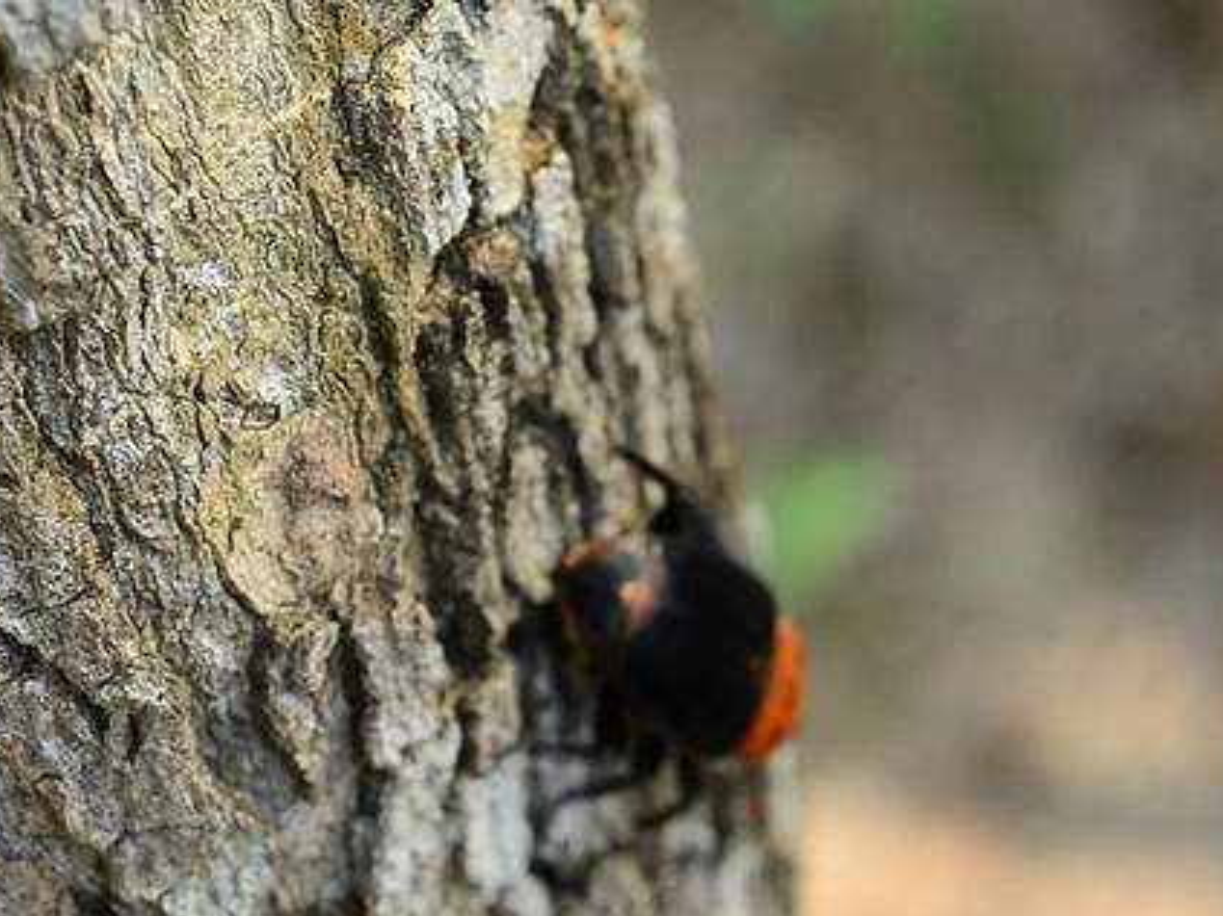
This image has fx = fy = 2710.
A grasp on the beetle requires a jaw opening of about 1.1 cm.
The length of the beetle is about 2.1 cm.
